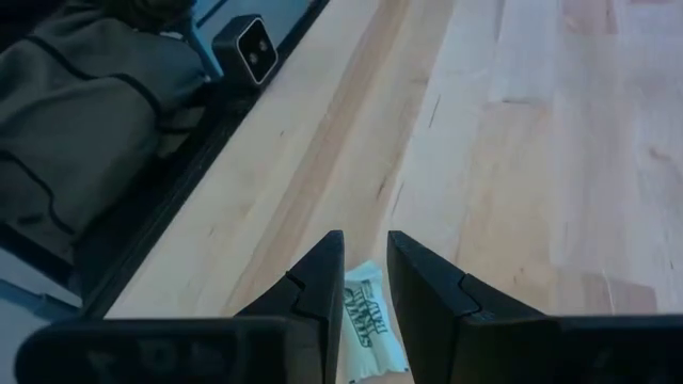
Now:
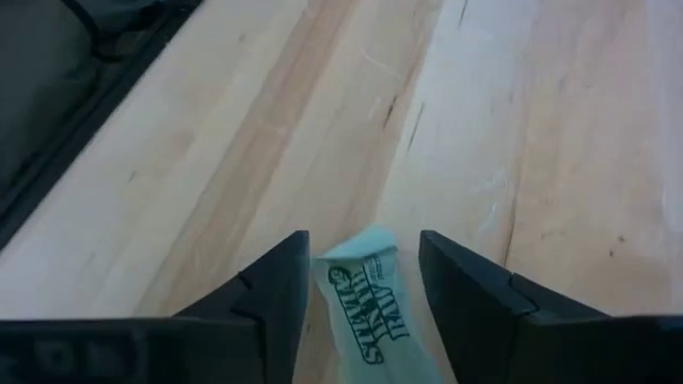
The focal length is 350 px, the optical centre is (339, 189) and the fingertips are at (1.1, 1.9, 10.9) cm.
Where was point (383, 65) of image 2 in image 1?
[377, 155]
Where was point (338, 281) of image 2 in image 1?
[345, 297]
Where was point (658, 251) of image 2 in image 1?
[543, 278]
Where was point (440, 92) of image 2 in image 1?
[414, 174]
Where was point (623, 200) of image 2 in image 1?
[526, 245]
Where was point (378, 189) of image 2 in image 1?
[372, 239]
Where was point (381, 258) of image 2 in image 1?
[372, 284]
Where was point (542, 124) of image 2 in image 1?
[480, 196]
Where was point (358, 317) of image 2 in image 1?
[357, 319]
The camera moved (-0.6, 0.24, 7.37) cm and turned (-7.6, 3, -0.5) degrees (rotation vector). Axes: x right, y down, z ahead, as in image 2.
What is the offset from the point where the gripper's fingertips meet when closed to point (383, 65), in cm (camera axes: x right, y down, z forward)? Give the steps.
Same point in image 1: (377, 155)
Lens distortion: small
With the camera's turn undone = (377, 155) rotated by (7.6, -3, 0.5) degrees = (360, 108)
Shift in y = 108 - 65 = 43 px
Pixels from centre = 108 - 189 = -81 px
Depth = (focal length * move down - pixels from centre * move ahead) / shift = (350 * 0.24 - (-81) * 7.37) / 43 = (84 - (-596.97)) / 43 = 680.97 / 43 = 15.8 cm
Right of the camera = (x - centre x) * depth / focal length = (383 - 339) * 15.8 / 350 = 2.0 cm
Down from the camera = (y - centre y) * depth / focal length = (65 - 189) * 15.8 / 350 = -5.6 cm
From the fingertips = (right, down, depth) - fingertips = (2.0, -5.6, 15.8) - (1.1, 1.9, 10.9) = (0.9, -7.5, 4.9) cm
Would closing now pinch that exact spot? no
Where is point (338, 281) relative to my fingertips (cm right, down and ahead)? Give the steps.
Same point in image 1: (345, 297)
Lens distortion: small
With the camera's turn undone = (345, 297) rotated by (7.6, -3, 0.5) degrees = (326, 248)
Shift in y = 248 - 281 = -33 px
Pixels from centre = 248 - 189 = 59 px
Depth = (focal length * move down - pixels from centre * move ahead) / shift = (350 * 0.24 - 59 * 7.37) / (-33) = (84 - 434.83) / (-33) = -350.83 / (-33) = 10.6 cm
Right of the camera = (x - centre x) * depth / focal length = (338 - 339) * 10.6 / 350 = 0.0 cm
Down from the camera = (y - centre y) * depth / focal length = (281 - 189) * 10.6 / 350 = 2.8 cm
From the fingertips = (right, down, depth) - fingertips = (0.0, 2.8, 10.6) - (1.1, 1.9, 10.9) = (-1.1, 0.9, -0.3) cm
Would closing now pinch that exact spot? yes
